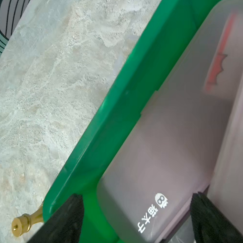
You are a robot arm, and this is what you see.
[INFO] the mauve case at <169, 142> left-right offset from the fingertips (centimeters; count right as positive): 3.1
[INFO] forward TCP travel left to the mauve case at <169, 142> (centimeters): 5.0
